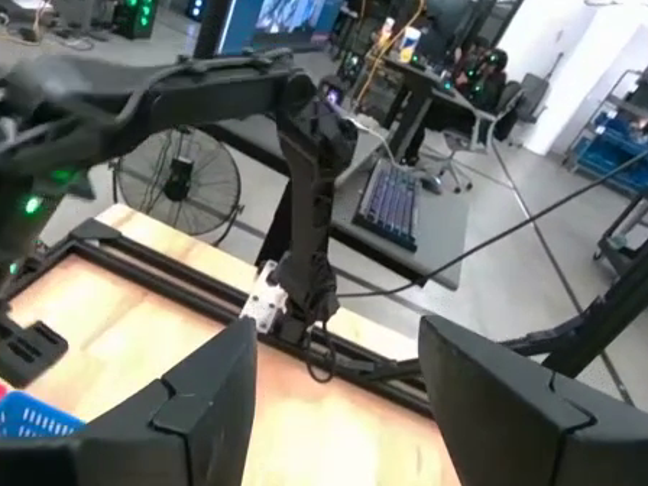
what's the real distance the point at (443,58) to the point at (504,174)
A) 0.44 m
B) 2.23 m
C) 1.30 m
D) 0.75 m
B)
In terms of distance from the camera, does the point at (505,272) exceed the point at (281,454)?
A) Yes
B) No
A)
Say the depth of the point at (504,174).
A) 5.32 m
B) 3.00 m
A)
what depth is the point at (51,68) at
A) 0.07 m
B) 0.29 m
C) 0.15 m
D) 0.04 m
B)
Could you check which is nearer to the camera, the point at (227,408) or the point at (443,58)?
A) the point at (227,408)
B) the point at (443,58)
A)
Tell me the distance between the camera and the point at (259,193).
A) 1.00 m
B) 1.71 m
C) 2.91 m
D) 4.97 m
C)
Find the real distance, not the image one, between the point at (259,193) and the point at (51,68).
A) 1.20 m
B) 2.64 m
B)
